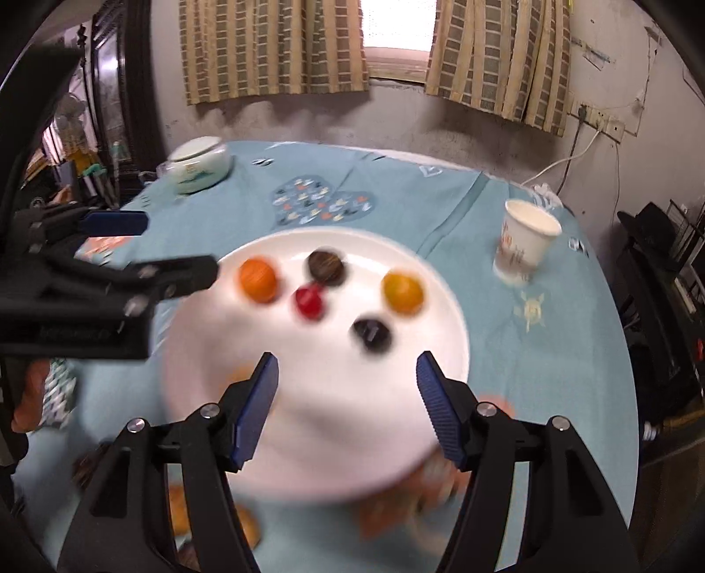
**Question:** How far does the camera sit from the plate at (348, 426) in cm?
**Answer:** 18.1 centimetres

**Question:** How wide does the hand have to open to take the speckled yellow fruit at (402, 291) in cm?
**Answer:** 3.9 centimetres

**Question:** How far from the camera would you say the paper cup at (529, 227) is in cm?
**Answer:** 22.2 centimetres

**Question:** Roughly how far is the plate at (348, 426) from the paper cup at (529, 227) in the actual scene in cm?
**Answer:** 24.7 centimetres

